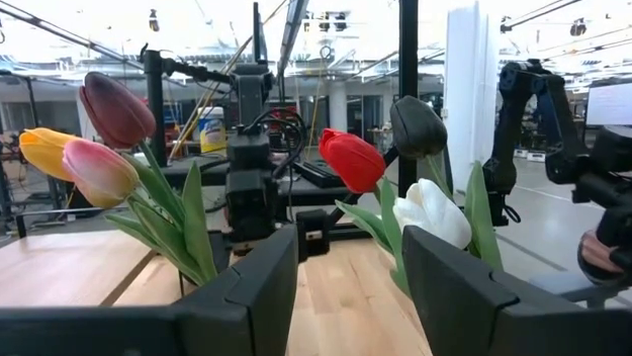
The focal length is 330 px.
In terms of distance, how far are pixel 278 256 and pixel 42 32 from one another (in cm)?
535.3

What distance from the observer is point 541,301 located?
5.9cm

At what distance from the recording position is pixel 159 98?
3.283 feet

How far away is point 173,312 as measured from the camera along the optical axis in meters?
0.035

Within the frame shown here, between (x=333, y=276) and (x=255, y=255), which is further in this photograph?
(x=333, y=276)

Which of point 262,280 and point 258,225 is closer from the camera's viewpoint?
point 262,280

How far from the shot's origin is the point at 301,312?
496mm

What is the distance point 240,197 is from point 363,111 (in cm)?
432.6

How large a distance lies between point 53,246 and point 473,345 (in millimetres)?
532

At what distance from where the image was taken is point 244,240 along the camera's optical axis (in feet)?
1.301

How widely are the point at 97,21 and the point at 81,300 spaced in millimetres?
5051

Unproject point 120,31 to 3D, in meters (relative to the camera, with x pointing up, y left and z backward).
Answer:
(1.872, 2.502, -4.220)

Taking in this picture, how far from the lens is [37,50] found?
3.983 metres

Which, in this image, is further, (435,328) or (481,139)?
(481,139)

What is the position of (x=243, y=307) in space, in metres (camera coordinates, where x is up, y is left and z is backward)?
(-0.023, 0.013, -0.057)

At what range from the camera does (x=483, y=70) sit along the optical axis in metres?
3.430

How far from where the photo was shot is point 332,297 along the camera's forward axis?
1.733ft
